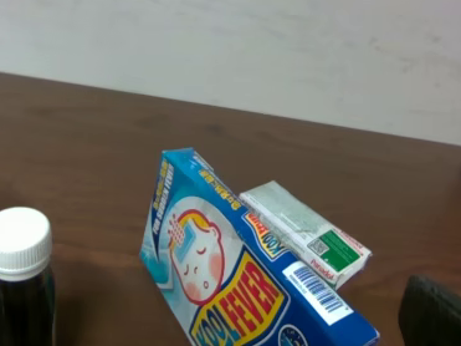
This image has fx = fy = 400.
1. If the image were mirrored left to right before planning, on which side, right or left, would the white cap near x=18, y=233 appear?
Right.
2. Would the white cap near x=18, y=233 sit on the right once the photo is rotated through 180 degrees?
Yes.
